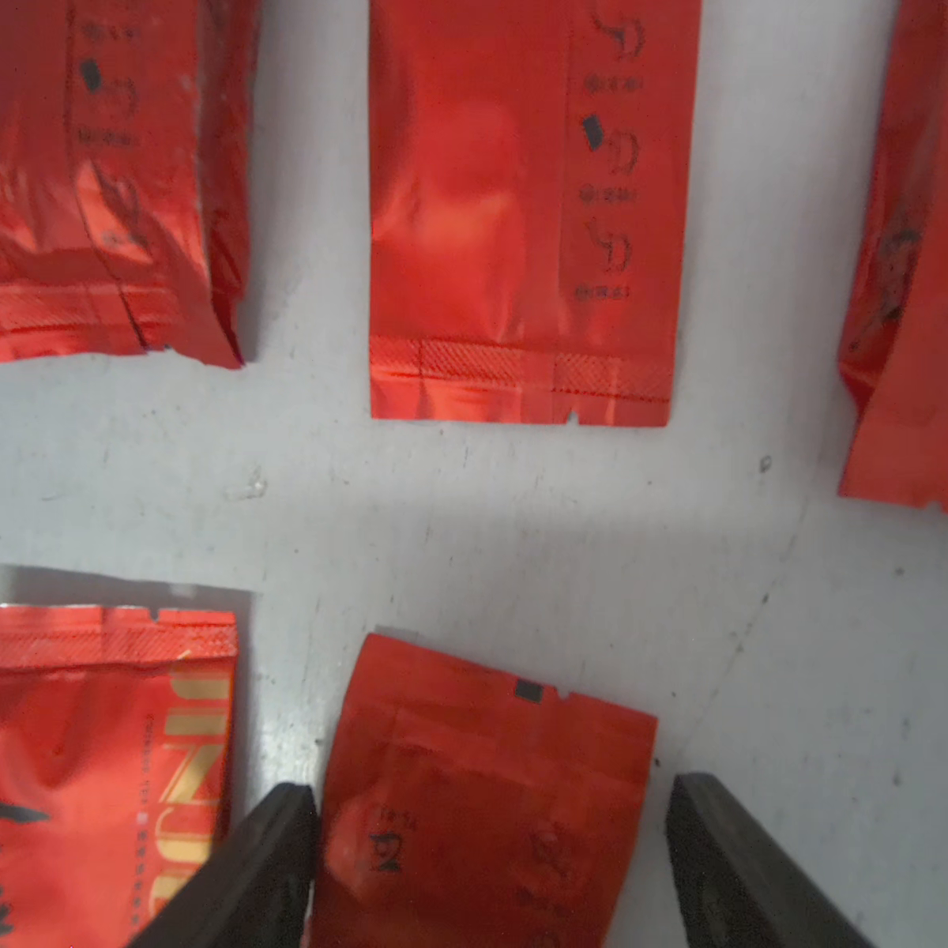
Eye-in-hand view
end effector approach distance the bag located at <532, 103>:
4 centimeters
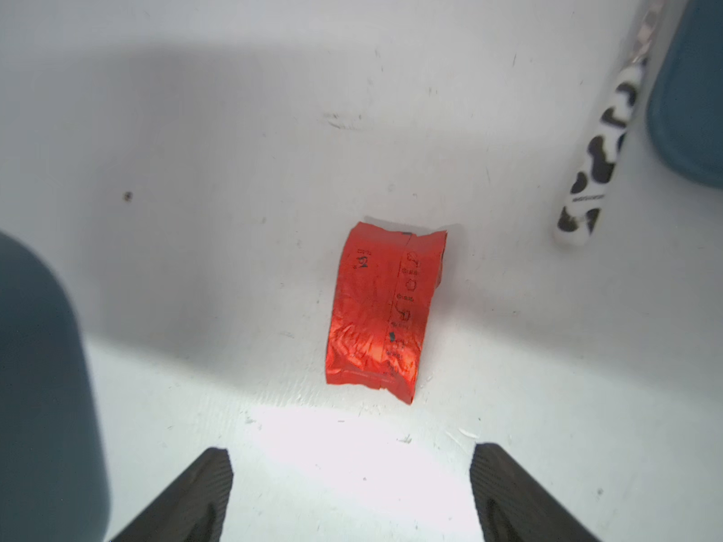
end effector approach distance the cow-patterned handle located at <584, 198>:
9 centimeters
